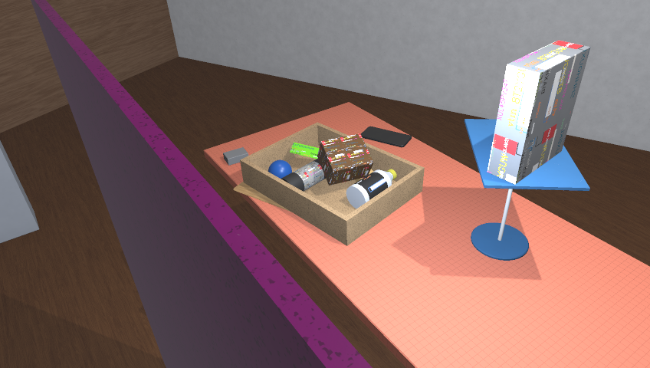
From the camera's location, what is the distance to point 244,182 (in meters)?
1.35

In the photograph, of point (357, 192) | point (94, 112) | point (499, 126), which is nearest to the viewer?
point (94, 112)

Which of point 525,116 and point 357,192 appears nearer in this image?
point 525,116

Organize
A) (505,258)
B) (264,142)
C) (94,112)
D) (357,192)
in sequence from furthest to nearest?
(264,142), (357,192), (505,258), (94,112)

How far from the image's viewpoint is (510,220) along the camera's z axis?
3.859 feet

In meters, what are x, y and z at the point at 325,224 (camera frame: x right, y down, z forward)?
(0.001, 0.097, 1.147)

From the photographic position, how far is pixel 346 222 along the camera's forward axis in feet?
3.55

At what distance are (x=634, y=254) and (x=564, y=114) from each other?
1789 mm

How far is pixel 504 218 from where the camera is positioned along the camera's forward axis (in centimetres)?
106.9

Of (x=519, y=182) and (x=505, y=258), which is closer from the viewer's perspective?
(x=519, y=182)

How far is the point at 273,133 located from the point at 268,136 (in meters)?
0.02

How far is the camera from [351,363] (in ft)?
0.85

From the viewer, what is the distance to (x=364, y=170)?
125.5 cm

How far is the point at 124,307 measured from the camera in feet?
6.95

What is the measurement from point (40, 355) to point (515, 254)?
1.87m

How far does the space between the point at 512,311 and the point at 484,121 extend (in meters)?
0.41

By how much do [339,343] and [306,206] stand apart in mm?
909

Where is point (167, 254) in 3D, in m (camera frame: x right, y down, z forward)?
(-0.211, 0.094, 0.642)

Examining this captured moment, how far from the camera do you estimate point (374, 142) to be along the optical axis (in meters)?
1.52

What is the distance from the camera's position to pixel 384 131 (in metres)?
1.56

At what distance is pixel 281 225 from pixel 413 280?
359mm

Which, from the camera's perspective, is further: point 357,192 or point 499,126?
point 357,192

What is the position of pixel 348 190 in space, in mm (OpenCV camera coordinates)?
(60, 17, 1224)
